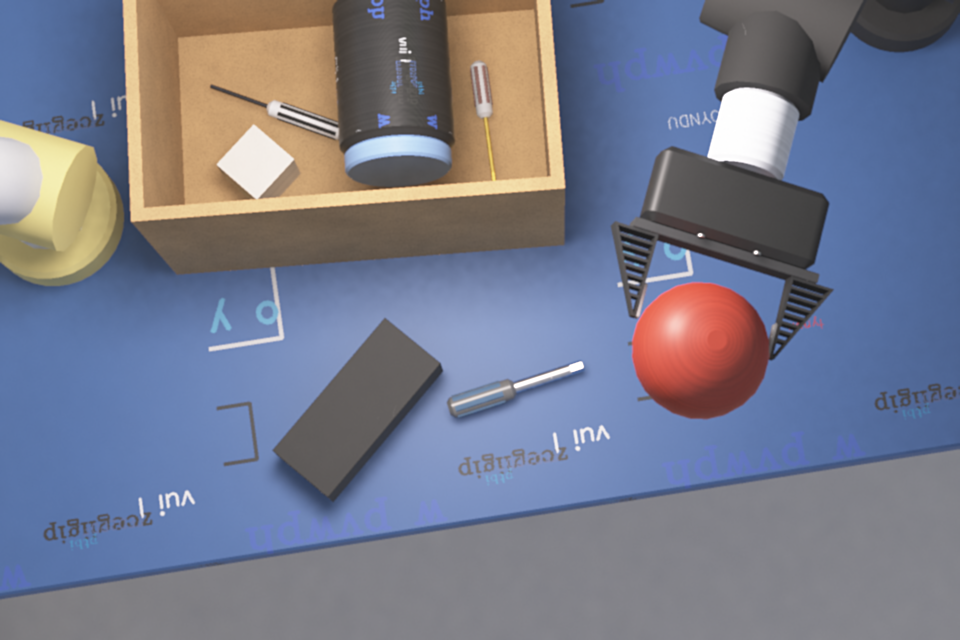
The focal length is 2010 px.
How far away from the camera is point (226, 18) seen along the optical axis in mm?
1550

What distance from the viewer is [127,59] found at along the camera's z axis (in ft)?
4.617

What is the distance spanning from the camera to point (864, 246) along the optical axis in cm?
153.4

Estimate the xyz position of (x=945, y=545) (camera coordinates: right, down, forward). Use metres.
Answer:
(0.548, 0.265, 2.361)

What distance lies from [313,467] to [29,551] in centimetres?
22.9

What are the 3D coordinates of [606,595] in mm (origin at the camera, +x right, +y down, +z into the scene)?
(149, 325, 2364)

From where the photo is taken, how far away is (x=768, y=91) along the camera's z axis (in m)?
1.160

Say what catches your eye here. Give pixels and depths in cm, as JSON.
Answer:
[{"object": "block", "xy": [358, 409], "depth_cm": 148.8}, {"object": "screwdriver", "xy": [505, 390], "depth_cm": 150.6}]

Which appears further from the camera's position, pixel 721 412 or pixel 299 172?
pixel 299 172

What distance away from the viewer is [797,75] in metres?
1.157

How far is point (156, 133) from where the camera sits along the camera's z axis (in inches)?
57.39

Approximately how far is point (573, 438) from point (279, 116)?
33.8 cm

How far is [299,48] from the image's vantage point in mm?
1580

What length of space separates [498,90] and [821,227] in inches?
18.32

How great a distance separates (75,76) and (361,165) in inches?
11.62

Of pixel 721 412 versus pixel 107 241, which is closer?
pixel 721 412

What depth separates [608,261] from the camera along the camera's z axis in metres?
1.540

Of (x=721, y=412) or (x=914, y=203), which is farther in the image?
(x=914, y=203)
